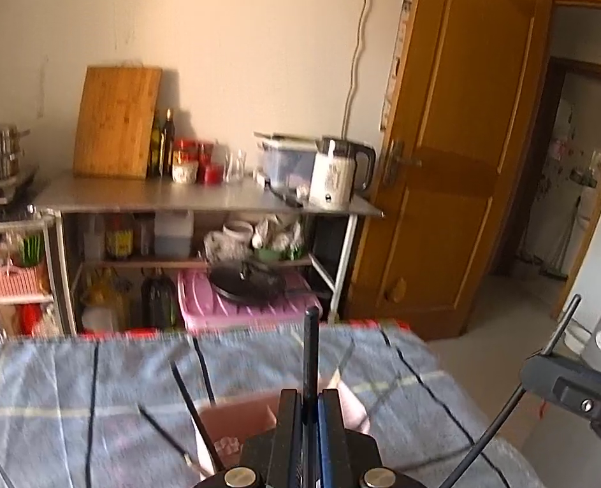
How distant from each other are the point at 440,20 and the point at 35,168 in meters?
1.65

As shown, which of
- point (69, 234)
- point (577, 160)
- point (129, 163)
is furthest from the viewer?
point (577, 160)

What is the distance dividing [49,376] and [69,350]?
2.44 inches

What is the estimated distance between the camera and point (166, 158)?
1.49 metres

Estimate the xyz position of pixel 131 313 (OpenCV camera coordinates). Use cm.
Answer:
(-76.2, 29.5, 162.9)

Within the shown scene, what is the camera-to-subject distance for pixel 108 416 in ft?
1.38

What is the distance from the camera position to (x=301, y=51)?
1547 mm

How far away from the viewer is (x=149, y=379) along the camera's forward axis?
1.629 feet

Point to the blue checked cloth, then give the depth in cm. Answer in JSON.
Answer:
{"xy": [62, 427], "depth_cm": 38.5}

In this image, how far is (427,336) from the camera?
1.97 m

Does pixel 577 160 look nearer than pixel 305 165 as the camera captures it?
No

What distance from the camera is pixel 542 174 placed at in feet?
9.91

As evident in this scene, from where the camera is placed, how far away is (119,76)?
4.324 feet

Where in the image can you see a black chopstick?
[311,357]

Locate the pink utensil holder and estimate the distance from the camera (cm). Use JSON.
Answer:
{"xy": [241, 427], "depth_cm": 32.2}

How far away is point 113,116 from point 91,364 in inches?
45.95

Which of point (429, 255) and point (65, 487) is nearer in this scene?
point (65, 487)

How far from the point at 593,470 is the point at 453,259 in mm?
1202

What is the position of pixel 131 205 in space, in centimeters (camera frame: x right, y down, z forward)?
(-52.6, -13.2, 114.6)

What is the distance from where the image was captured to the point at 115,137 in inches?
54.11
